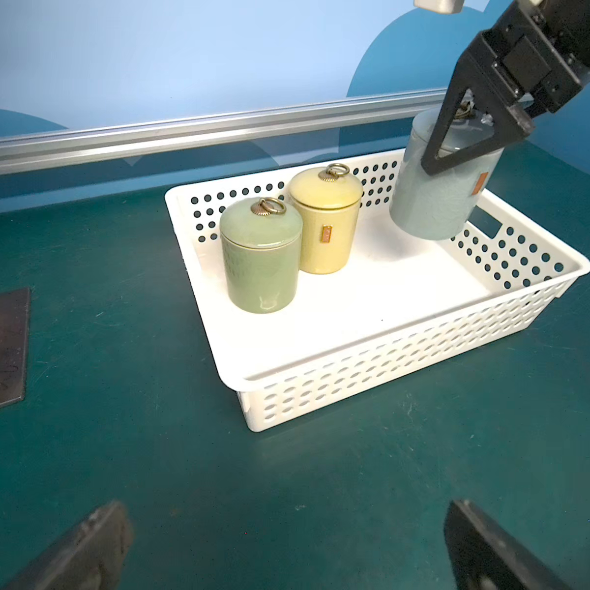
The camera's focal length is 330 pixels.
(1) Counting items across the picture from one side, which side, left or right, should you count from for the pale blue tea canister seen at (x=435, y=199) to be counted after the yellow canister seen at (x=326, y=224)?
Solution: left
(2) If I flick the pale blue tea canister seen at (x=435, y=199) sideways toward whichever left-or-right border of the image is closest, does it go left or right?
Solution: right
